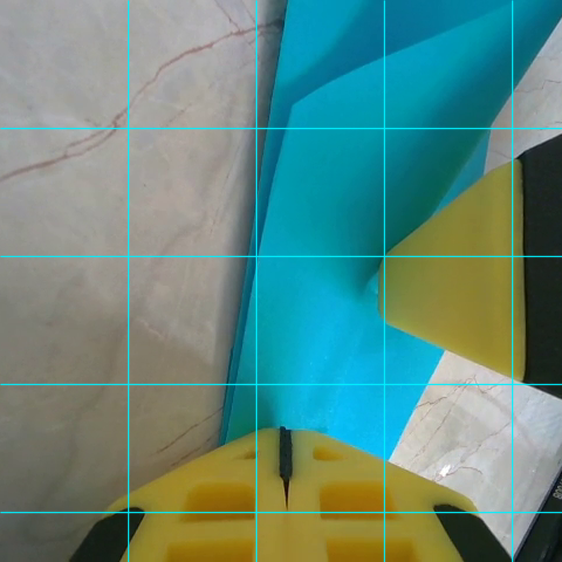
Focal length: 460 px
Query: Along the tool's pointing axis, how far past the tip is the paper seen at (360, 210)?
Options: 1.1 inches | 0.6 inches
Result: 1.1 inches
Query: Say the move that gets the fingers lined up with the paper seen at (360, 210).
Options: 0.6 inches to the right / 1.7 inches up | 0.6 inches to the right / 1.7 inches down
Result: 0.6 inches to the right / 1.7 inches up
